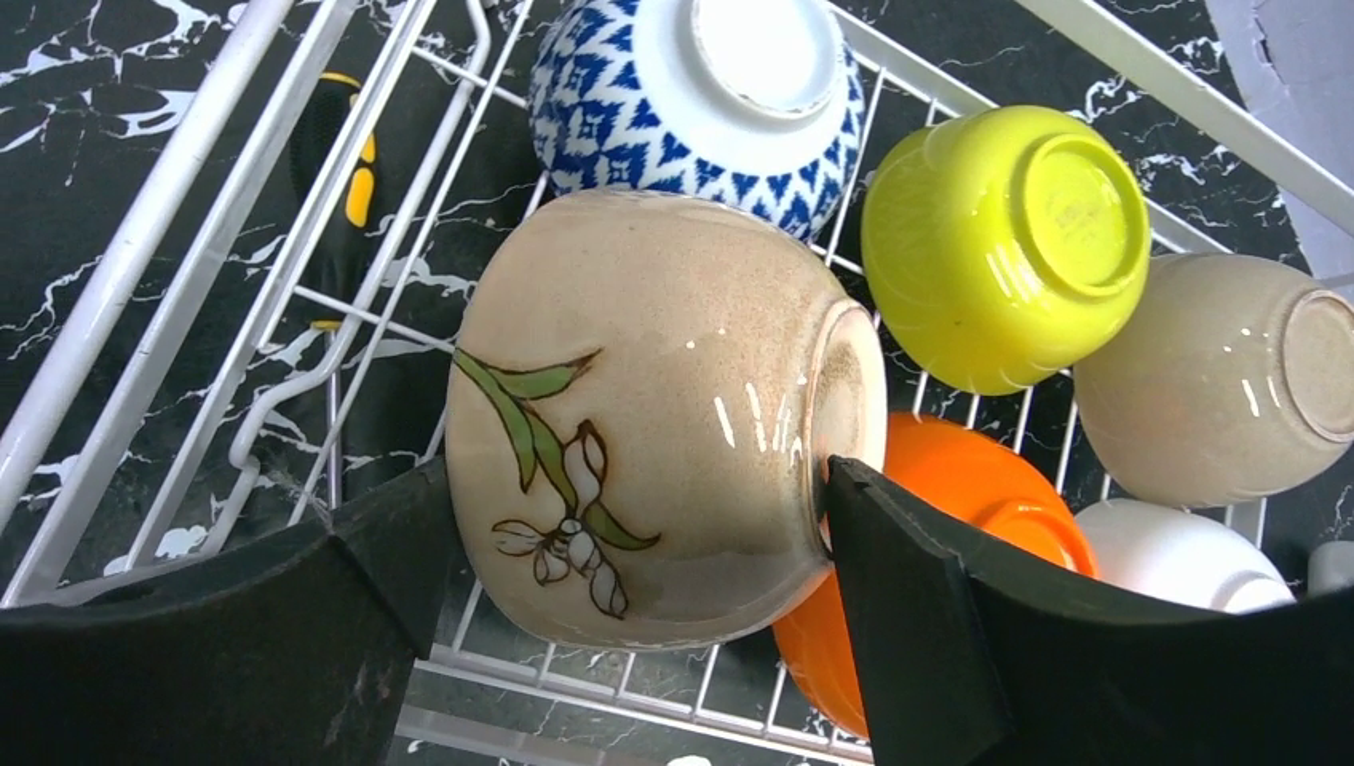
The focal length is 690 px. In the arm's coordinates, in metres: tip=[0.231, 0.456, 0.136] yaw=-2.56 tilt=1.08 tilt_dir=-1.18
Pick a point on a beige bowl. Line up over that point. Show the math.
Beige bowl: at (669, 371)
Spot straight below the gripper: (641, 471)
Gap right in the image ≈ -0.004 m
Gap up in the image ≈ 0.016 m
Image right, in the arm's axes = (cos(yaw), sin(yaw)) = (cos(-2.56), sin(-2.56)) = (-0.836, -0.549)
Image up, in the arm's axes = (-sin(yaw), cos(yaw)) = (0.549, -0.836)
Move = gap right · image right + gap up · image up = -0.004 · (-0.836, -0.549) + 0.016 · (0.549, -0.836) = (0.012, -0.011) m
New position = tip + move = (0.231, 0.456) + (0.012, -0.011) = (0.243, 0.445) m
Distance to move = √(0.012² + (-0.011)²) = 0.016 m
Lined up already (within 0.02 m)? 0.016 < 0.02, so yes
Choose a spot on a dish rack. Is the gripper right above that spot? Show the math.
Dish rack: at (904, 75)
Spot straight below the gripper: (641, 471)
Gap right in the image ≈ 0.128 m
Gap up in the image ≈ 0.161 m
Image right, in the arm's axes = (cos(yaw), sin(yaw)) = (cos(-2.56), sin(-2.56)) = (-0.836, -0.549)
Image up, in the arm's axes = (-sin(yaw), cos(yaw)) = (0.549, -0.836)
Move = gap right · image right + gap up · image up = 0.128 · (-0.836, -0.549) + 0.161 · (0.549, -0.836) = (-0.019, -0.205) m
New position = tip + move = (0.231, 0.456) + (-0.019, -0.205) = (0.212, 0.251) m
Distance to move = √((-0.019)² + (-0.205)²) = 0.206 m
Lined up (within 0.02 m)? 0.206 ≥ 0.02, so no
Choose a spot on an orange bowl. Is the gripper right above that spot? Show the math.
Orange bowl: at (942, 454)
Spot straight below the gripper: (641, 471)
Gap right in the image ≈ 0.111 m
Gap up in the image ≈ 0.008 m
Image right, in the arm's axes = (cos(yaw), sin(yaw)) = (cos(-2.56), sin(-2.56)) = (-0.836, -0.549)
Image up, in the arm's axes = (-sin(yaw), cos(yaw)) = (0.549, -0.836)
Move = gap right · image right + gap up · image up = 0.111 · (-0.836, -0.549) + 0.008 · (0.549, -0.836) = (-0.088, -0.068) m
New position = tip + move = (0.231, 0.456) + (-0.088, -0.068) = (0.143, 0.388) m
Distance to move = √((-0.088)² + (-0.068)²) = 0.111 m
Lined up (within 0.02 m)? 0.111 ≥ 0.02, so no
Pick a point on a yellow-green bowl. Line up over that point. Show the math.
Yellow-green bowl: at (1003, 224)
Spot straight below the gripper: (641, 471)
Gap right in the image ≈ 0.131 m
Gap up in the image ≈ 0.083 m
Image right, in the arm's axes = (cos(yaw), sin(yaw)) = (cos(-2.56), sin(-2.56)) = (-0.836, -0.549)
Image up, in the arm's axes = (-sin(yaw), cos(yaw)) = (0.549, -0.836)
Move = gap right · image right + gap up · image up = 0.131 · (-0.836, -0.549) + 0.083 · (0.549, -0.836) = (-0.064, -0.141) m
New position = tip + move = (0.231, 0.456) + (-0.064, -0.141) = (0.167, 0.315) m
Distance to move = √((-0.064)² + (-0.141)²) = 0.155 m
Lined up already (within 0.02 m)? 0.155 ≥ 0.02, so no
